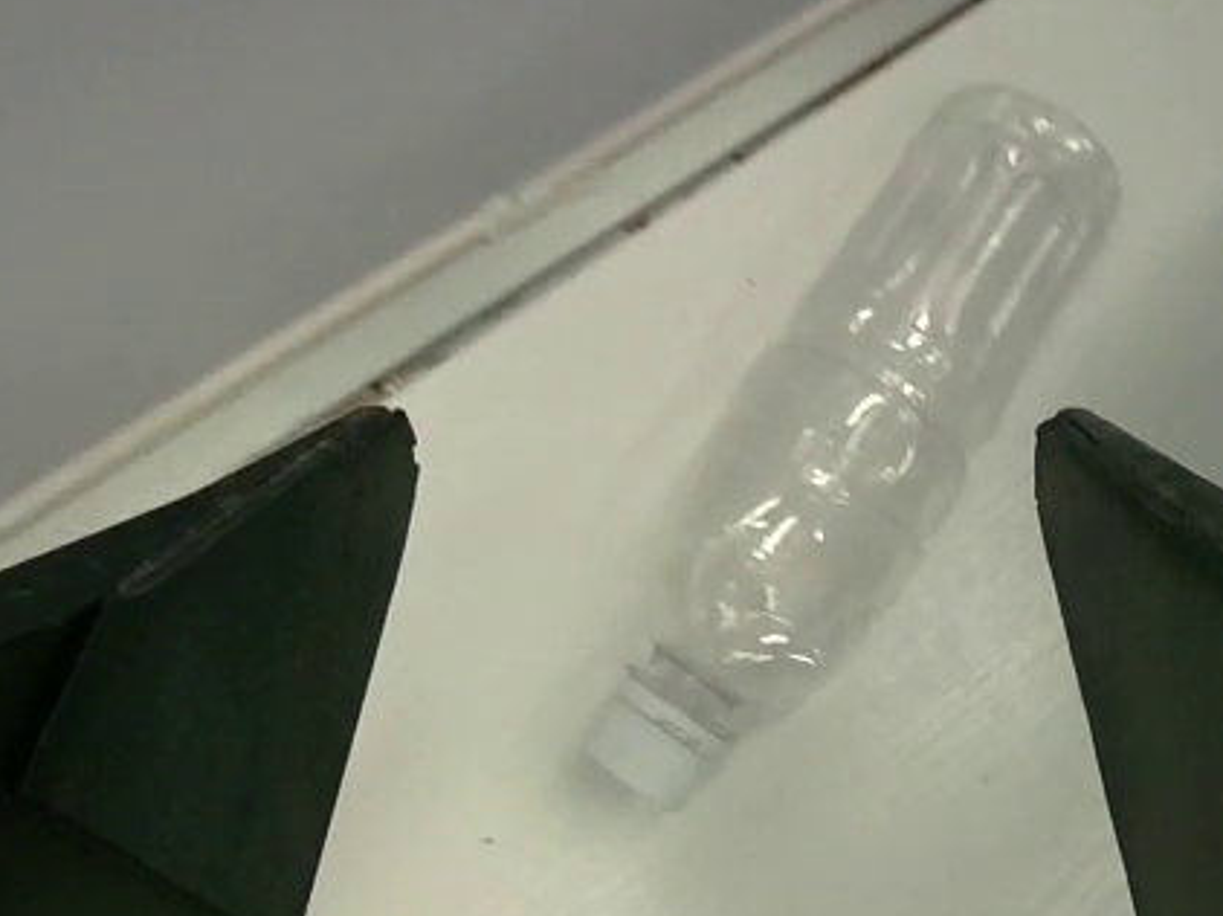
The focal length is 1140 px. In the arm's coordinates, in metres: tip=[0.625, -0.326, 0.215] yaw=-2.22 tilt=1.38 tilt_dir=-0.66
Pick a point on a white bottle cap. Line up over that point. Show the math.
White bottle cap: at (644, 740)
Where the gripper would land: (741, 666)
Offset right in the image ≈ -0.024 m
Offset up in the image ≈ -0.021 m
Image right, in the arm's axes = (cos(yaw), sin(yaw)) = (cos(-2.22), sin(-2.22)) = (-0.605, -0.797)
Image up, in the arm's axes = (-sin(yaw), cos(yaw)) = (0.797, -0.605)
Move = offset right * image right + offset up * image up = -0.024 * (-0.605, -0.797) + (-0.021) * (0.797, -0.605) = (-0.002, 0.032) m
Target = tip + move = (0.625, -0.326) + (-0.002, 0.032) = (0.623, -0.294) m
Distance to move = sqrt((-0.002)^2 + 0.032^2) = 0.032 m
Lined up to begin with (within 0.02 m)? 0.032 >= 0.02, so no
